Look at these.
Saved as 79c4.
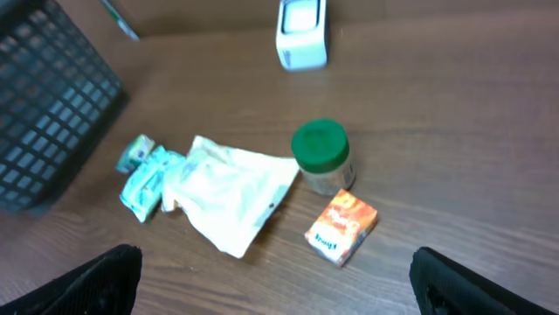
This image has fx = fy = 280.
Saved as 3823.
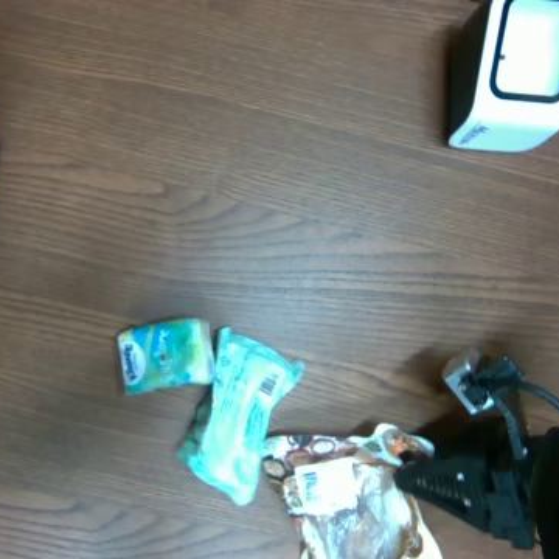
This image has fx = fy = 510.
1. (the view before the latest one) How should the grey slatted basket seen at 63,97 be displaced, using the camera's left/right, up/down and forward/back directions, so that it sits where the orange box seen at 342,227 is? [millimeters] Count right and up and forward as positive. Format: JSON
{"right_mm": 495, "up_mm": -195, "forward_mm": -235}
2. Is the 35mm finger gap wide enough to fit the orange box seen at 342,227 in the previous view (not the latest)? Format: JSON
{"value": false}
